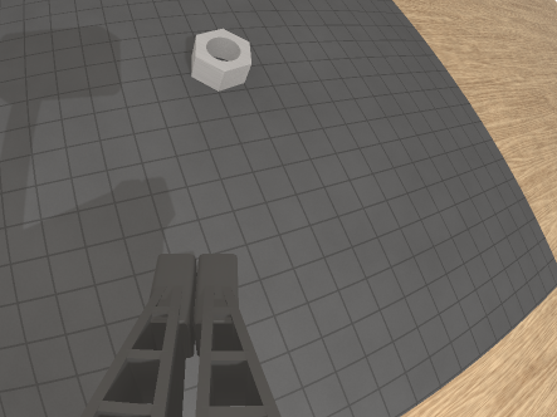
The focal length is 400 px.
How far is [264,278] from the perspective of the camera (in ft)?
0.60

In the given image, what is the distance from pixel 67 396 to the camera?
13.3 cm

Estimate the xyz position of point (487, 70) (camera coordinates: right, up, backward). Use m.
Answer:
(1.069, 0.661, -1.747)

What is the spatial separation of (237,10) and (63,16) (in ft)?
0.40

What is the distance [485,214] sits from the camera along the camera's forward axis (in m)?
0.25

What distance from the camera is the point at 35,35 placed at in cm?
19.6

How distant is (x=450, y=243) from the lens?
0.23m

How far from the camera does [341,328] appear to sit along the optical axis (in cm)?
18.5

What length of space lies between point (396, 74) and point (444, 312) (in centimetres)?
17.4

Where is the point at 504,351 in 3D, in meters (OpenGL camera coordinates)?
(0.724, -0.458, -1.083)

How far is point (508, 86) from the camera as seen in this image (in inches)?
69.58

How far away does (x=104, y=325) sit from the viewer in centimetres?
15.0
